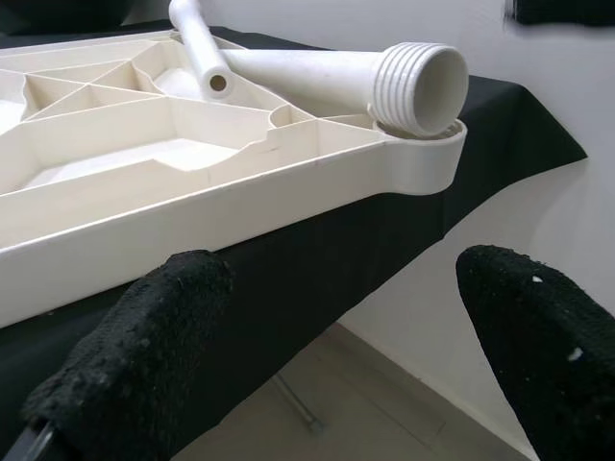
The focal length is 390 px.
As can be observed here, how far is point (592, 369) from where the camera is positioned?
0.194ft

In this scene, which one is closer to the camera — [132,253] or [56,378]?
[56,378]

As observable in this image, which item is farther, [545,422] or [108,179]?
[108,179]

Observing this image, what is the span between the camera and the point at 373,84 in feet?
0.753

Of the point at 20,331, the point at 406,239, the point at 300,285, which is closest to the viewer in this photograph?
the point at 20,331

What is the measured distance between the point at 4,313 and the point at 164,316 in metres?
0.126

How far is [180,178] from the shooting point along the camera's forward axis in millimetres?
209

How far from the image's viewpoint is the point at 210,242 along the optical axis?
0.617 ft

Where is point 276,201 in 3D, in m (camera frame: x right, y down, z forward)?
(-0.017, -0.015, 0.199)

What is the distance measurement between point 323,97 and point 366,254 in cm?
11.6

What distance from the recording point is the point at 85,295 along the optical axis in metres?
0.166

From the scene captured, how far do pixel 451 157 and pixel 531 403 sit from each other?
182 millimetres

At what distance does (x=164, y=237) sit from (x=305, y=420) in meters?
0.761

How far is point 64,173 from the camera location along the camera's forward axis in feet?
0.846

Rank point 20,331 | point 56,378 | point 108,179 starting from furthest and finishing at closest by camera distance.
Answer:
point 108,179 > point 20,331 > point 56,378

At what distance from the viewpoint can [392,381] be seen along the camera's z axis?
0.866 metres

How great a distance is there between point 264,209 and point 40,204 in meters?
0.103

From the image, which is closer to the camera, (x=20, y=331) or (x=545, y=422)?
(x=545, y=422)

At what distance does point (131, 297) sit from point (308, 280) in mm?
169

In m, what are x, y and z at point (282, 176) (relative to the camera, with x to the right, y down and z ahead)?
(-0.013, -0.027, 0.192)

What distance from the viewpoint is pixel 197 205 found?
0.174m

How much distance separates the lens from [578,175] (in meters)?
0.428

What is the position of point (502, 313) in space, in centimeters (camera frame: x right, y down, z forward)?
(4.1, 1.8, 8.2)
